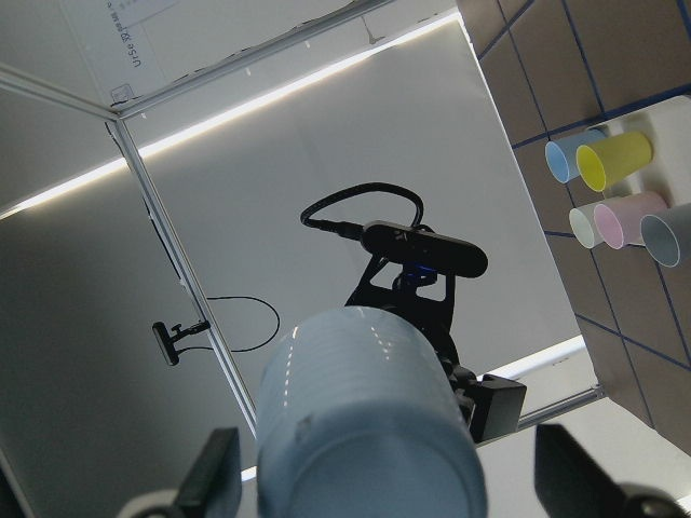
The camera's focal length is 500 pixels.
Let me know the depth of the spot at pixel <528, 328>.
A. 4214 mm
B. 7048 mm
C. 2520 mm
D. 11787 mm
C. 2520 mm
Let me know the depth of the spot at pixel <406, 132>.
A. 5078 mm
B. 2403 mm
B. 2403 mm
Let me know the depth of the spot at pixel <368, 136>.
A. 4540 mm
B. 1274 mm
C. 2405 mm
C. 2405 mm
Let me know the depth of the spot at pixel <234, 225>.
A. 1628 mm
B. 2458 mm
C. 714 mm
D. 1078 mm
B. 2458 mm
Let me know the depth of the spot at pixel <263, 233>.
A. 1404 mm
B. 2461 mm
B. 2461 mm
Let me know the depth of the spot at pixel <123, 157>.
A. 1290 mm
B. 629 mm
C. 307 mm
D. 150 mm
A. 1290 mm
